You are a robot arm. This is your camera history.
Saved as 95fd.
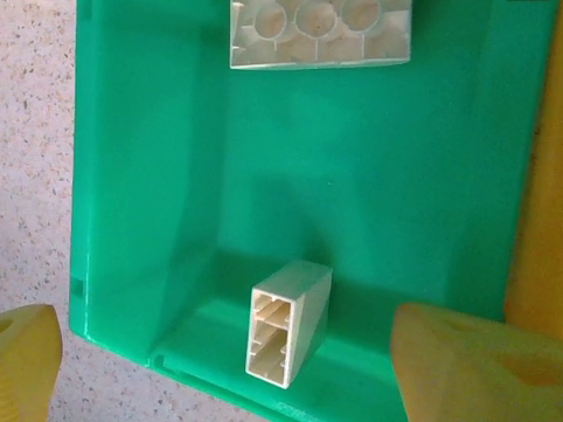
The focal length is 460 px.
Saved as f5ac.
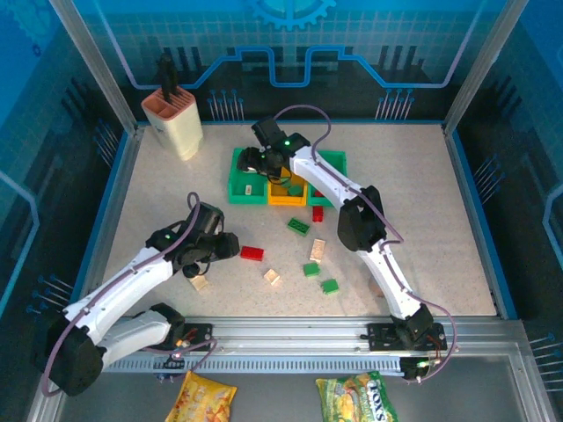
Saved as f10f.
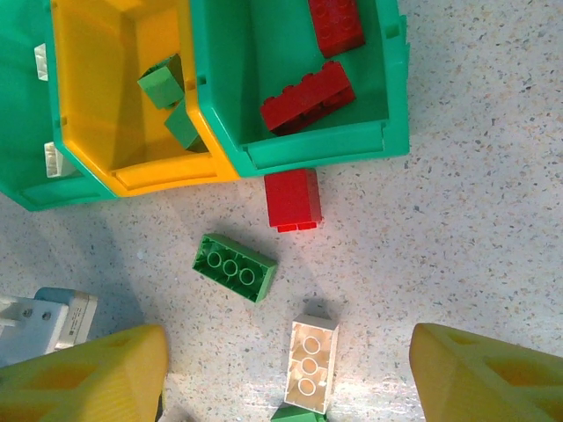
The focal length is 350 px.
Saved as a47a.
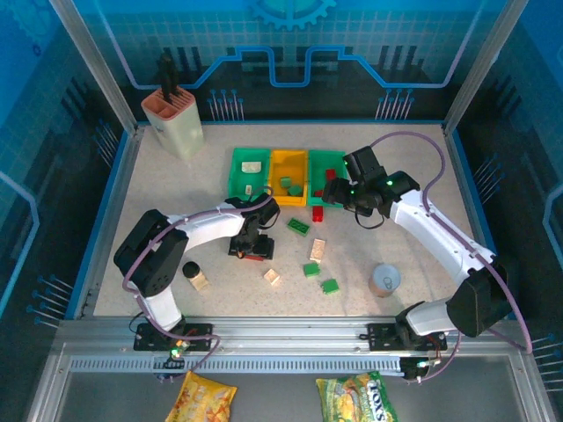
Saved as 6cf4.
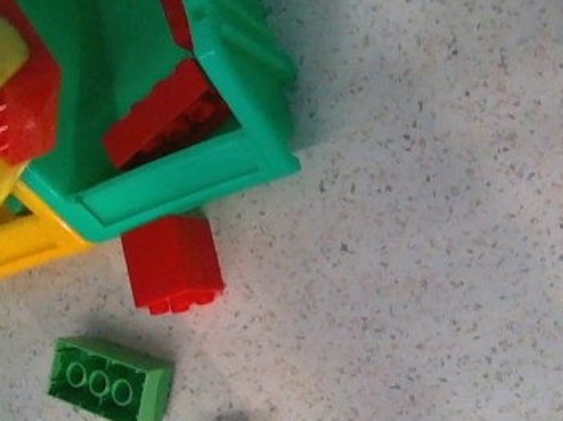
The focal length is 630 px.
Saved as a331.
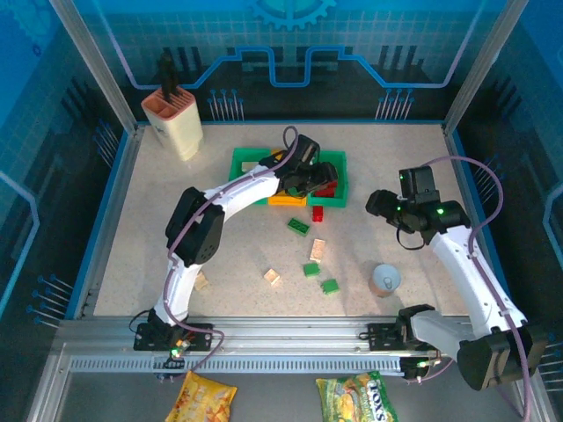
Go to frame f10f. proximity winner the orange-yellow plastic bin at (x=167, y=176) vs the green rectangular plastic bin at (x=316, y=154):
green rectangular plastic bin
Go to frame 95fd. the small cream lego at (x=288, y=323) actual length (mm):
47
